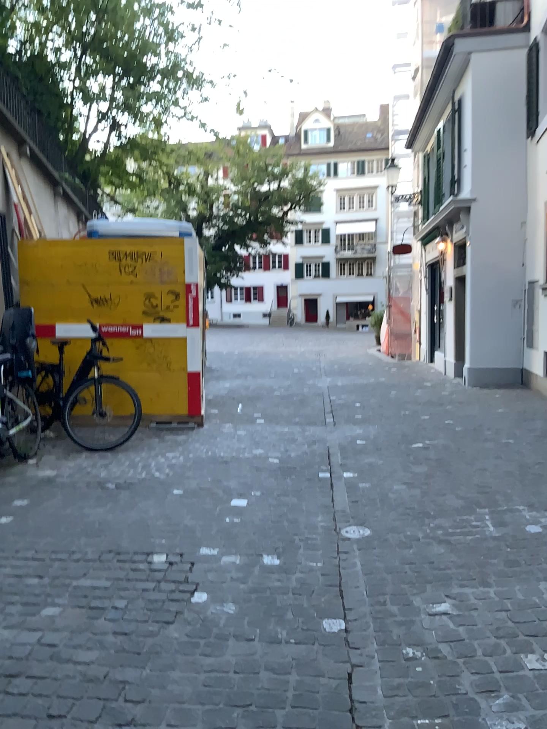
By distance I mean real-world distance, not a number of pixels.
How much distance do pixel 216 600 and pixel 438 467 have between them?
246 centimetres

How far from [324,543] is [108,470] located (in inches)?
81.8

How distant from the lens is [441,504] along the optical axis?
3807mm

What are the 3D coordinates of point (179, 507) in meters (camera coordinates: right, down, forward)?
(-0.59, 0.96, 3.85)

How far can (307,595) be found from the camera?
271 cm

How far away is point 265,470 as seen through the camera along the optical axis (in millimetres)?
4691

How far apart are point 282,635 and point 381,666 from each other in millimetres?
410

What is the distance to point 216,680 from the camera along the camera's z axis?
210cm

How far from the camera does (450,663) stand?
7.10 ft

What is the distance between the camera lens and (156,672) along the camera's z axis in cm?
215

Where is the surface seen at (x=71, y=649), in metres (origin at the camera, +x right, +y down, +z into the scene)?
(-0.75, 1.10, 2.27)

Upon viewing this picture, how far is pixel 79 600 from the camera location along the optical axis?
2.63m

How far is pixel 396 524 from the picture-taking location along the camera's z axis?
3527 mm

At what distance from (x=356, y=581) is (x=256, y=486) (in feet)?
5.02

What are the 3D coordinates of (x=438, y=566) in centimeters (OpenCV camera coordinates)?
(81, 102, 293)

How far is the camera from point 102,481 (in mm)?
4355
